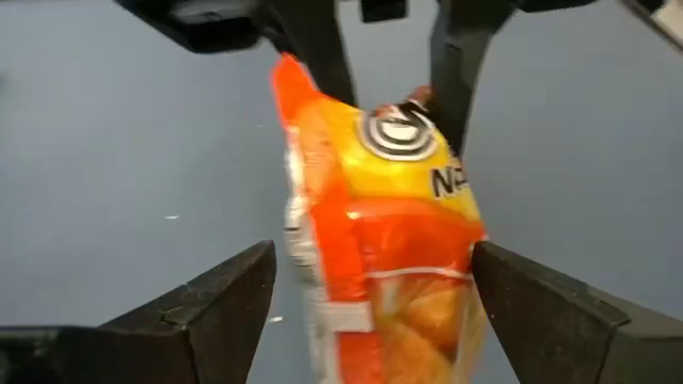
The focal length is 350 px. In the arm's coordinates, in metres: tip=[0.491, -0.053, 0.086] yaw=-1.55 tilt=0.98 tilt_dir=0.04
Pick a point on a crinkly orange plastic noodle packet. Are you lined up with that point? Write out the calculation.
Crinkly orange plastic noodle packet: at (385, 228)
Spot straight below the gripper: (376, 255)
Error right in the picture ≈ 0.001 m
Error up in the picture ≈ -0.002 m
Picture right, in the arm's axes = (cos(yaw), sin(yaw)) = (cos(-1.55), sin(-1.55)) = (0.021, -1.000)
Picture up, in the arm's axes = (-sin(yaw), cos(yaw)) = (1.000, 0.021)
Move = error right × picture right + error up × picture up = 0.001 × (0.021, -1.000) + (-0.002) × (1.000, 0.021) = (-0.002, -0.001) m
Target = tip + move = (0.491, -0.053) + (-0.002, -0.001) = (0.489, -0.054) m
Length of the move = √((-0.002)² + (-0.001)²) = 0.002 m
Lined up (within 0.02 m)? 0.002 < 0.02, so yes
